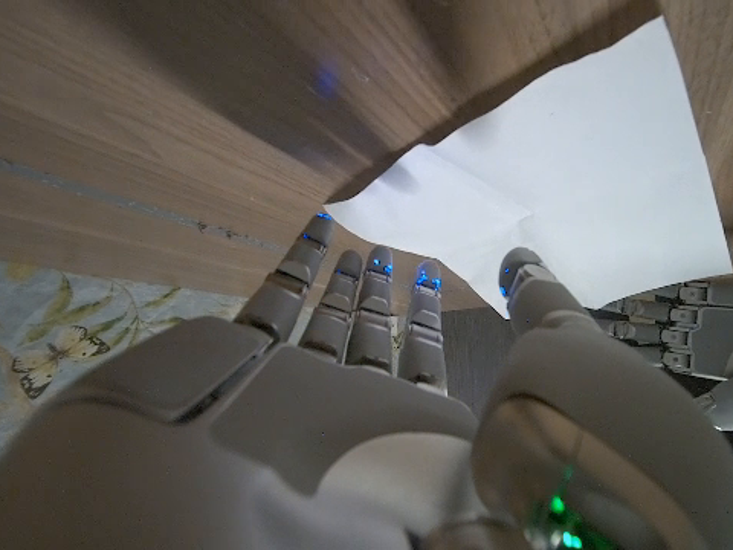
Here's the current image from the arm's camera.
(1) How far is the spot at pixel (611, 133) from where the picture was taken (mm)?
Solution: 165 mm
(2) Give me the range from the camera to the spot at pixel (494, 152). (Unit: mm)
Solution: 185 mm
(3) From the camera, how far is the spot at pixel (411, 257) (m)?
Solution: 0.382 m
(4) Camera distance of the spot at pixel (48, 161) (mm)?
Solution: 214 mm
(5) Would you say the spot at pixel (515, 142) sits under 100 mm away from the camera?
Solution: No
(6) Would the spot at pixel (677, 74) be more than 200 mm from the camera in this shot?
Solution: No
